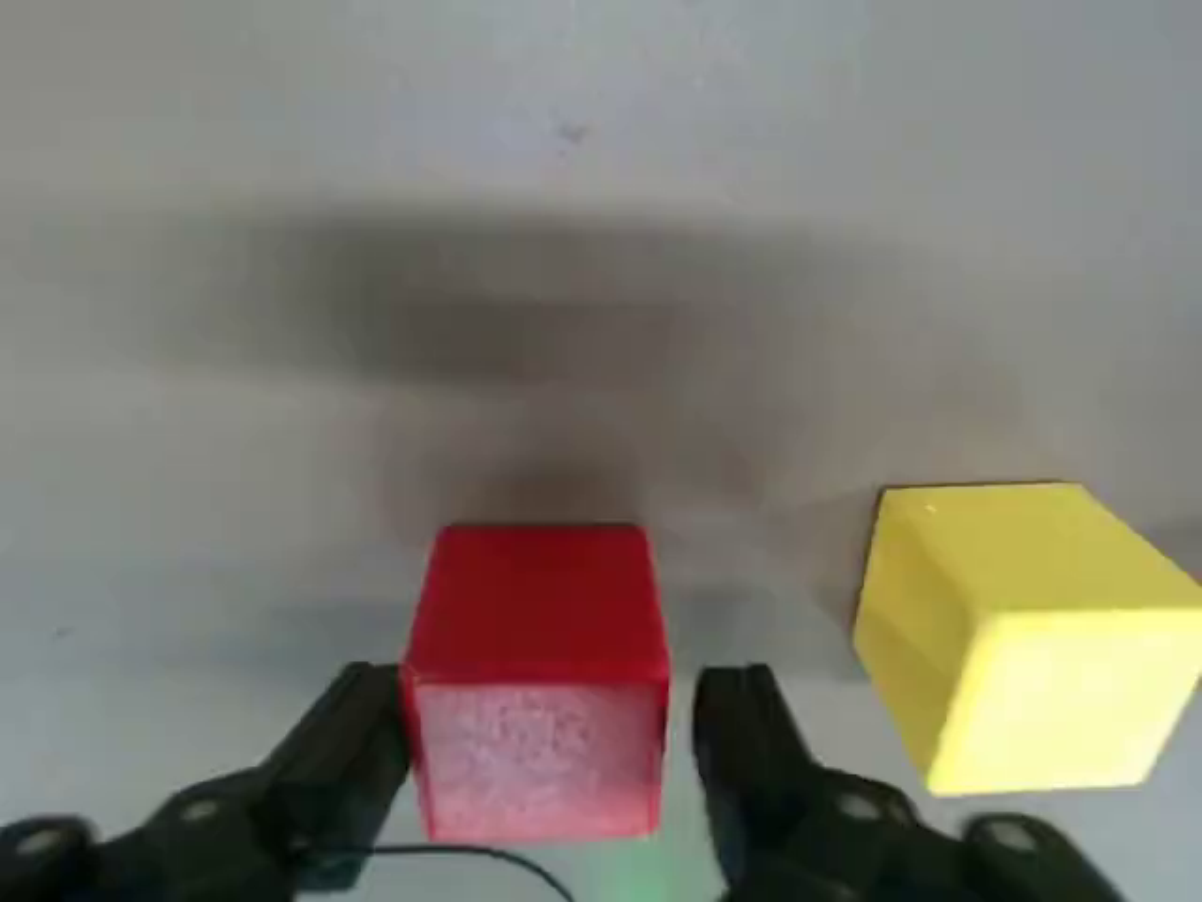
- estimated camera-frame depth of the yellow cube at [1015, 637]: 13 centimetres.
